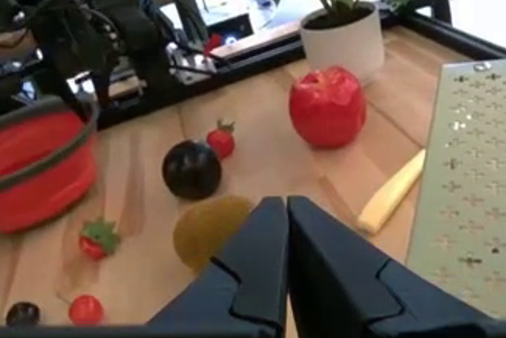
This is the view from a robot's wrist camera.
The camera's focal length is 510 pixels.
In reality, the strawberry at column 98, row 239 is 3.4 cm wide.
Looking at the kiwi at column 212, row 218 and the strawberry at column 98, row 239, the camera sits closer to the kiwi.
